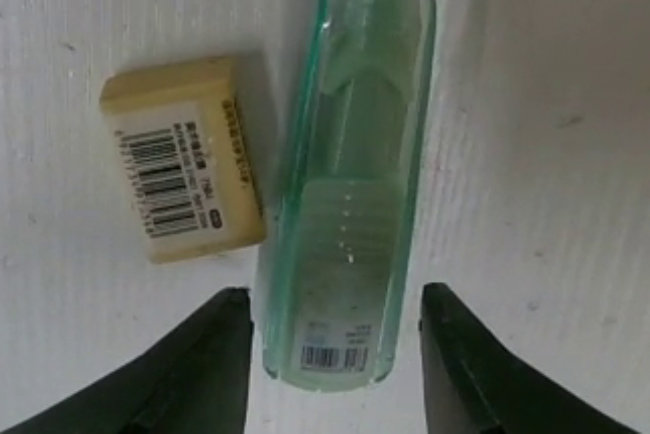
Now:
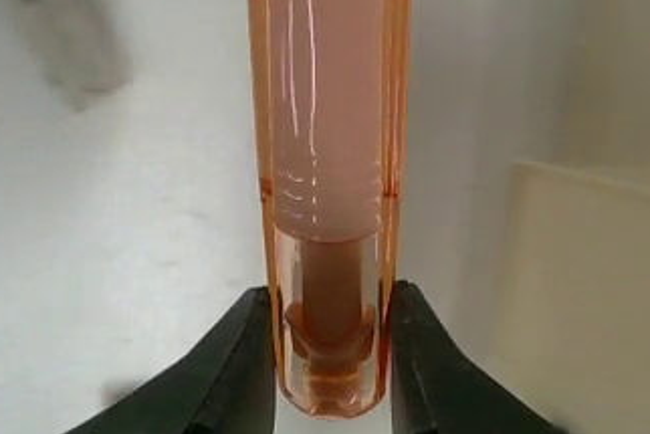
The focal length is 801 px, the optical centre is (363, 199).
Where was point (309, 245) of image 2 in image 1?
moved
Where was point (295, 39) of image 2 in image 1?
moved
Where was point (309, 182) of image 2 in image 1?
moved
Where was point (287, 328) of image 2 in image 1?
moved
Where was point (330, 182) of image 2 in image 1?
moved
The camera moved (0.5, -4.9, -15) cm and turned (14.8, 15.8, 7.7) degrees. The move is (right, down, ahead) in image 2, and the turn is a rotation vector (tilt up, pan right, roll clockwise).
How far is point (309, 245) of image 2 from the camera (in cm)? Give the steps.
Match in image 1: it moved, so can't triangulate
Depth by eye ≈ 13.8 cm
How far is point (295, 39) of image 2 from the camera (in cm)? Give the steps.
Match in image 1: it moved, so can't triangulate
Depth by eye ≈ 13.0 cm
